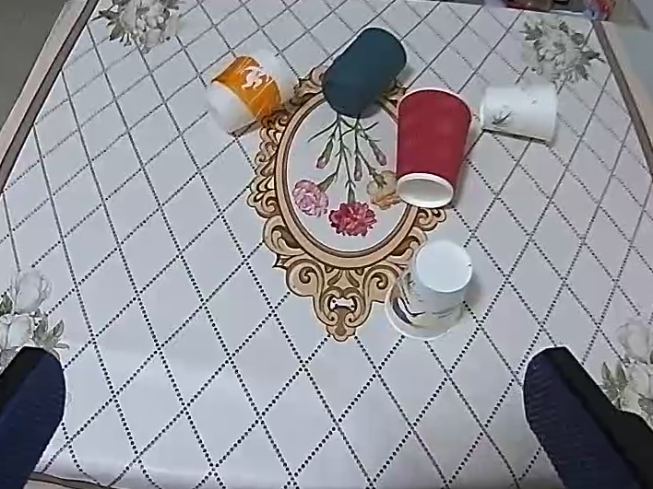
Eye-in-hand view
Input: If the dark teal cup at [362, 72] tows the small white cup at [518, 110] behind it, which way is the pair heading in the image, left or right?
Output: left
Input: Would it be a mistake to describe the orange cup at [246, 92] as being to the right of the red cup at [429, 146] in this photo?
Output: yes
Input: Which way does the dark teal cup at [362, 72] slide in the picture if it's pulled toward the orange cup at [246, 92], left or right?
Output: left
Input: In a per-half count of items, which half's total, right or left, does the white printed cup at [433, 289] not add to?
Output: left
